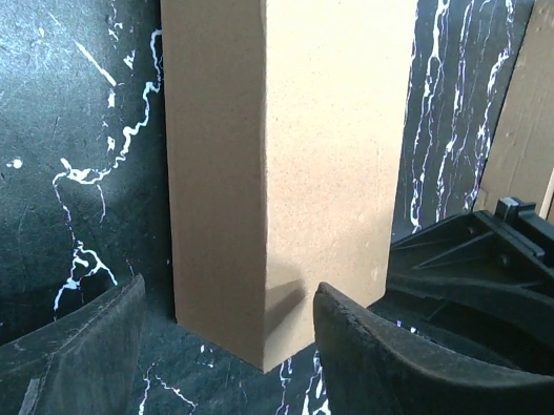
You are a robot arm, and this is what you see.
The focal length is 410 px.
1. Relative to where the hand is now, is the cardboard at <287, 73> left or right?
right
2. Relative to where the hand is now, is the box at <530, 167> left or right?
right
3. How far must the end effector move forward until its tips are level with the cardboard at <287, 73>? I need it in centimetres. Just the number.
3.6
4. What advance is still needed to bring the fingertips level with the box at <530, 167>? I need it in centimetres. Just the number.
25.2
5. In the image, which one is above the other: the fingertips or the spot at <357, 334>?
the fingertips
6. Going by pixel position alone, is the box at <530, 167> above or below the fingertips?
above
